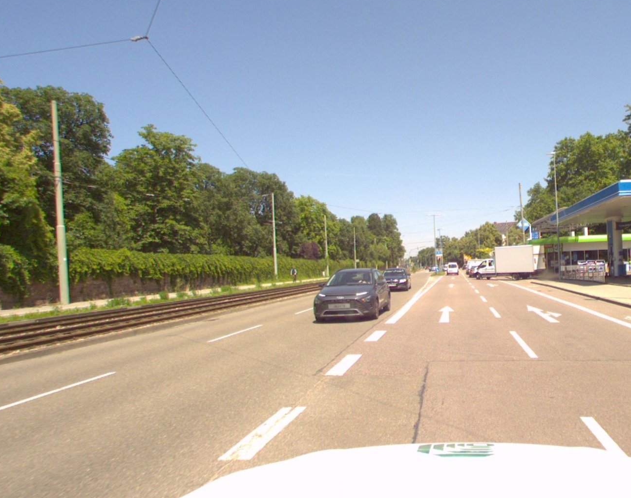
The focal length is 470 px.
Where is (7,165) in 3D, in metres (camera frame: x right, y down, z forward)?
(-14.20, -3.95, 28.53)

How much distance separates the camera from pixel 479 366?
6576mm

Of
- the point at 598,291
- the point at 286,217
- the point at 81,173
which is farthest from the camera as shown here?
the point at 286,217

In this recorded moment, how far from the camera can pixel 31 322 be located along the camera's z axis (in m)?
20.7

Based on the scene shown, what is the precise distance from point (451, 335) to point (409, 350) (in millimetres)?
1841

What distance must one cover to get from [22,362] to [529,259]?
3977 cm

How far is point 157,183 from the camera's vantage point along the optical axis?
4540cm

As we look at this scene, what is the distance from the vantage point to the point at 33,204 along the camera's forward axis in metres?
27.5

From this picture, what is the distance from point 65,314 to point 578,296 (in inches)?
840

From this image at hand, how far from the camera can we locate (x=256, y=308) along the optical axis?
21.4 metres

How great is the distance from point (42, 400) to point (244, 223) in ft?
185

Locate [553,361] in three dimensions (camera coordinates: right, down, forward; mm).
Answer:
(3636, 1717, 6577)

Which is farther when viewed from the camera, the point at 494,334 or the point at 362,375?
the point at 494,334

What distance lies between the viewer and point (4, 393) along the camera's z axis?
25.1ft

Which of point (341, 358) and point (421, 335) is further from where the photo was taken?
point (421, 335)

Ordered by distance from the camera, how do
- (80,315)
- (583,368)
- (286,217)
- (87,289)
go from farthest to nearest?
(286,217) → (87,289) → (80,315) → (583,368)

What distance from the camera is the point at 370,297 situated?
1332cm

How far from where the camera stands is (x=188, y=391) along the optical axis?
662 centimetres

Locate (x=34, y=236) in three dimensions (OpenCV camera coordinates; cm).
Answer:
(-1311, -55, 2841)

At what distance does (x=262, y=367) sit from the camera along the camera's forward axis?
774 cm

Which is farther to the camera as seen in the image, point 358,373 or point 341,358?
point 341,358

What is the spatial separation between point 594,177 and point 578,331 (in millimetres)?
73121

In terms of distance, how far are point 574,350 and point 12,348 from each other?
12220mm
